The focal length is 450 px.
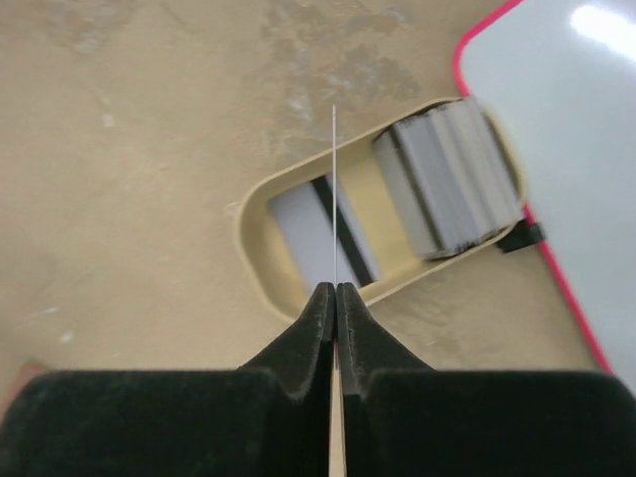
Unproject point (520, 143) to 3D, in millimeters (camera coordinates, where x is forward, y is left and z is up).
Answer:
(299, -140, 65)

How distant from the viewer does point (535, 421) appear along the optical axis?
3.1 cm

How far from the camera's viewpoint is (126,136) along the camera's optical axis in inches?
12.78

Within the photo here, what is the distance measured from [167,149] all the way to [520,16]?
255 millimetres

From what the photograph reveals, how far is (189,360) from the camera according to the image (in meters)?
0.32

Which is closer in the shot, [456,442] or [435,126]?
[456,442]

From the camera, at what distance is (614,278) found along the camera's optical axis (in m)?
0.28

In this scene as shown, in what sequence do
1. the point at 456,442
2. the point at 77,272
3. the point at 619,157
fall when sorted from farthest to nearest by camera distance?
the point at 77,272 → the point at 619,157 → the point at 456,442

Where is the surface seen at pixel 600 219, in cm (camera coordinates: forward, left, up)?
(28.1, -18.6, 1.3)

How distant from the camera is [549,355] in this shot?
1.069ft

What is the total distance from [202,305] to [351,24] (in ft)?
0.77

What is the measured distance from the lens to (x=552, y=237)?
0.30m

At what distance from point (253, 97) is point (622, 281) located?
11.22 inches

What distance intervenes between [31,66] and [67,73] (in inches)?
1.01

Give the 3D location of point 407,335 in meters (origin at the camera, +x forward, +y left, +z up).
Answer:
(0.324, -0.067, -0.072)

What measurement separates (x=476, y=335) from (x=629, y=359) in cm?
10.2

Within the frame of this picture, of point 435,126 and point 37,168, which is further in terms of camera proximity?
point 37,168

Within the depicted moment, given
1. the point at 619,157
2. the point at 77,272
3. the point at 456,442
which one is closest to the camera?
the point at 456,442

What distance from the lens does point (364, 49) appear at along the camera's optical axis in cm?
33.2

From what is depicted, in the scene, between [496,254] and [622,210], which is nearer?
[622,210]

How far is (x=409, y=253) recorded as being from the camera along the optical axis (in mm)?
321

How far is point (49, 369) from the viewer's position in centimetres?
31.6

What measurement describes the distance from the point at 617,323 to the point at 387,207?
0.18 metres
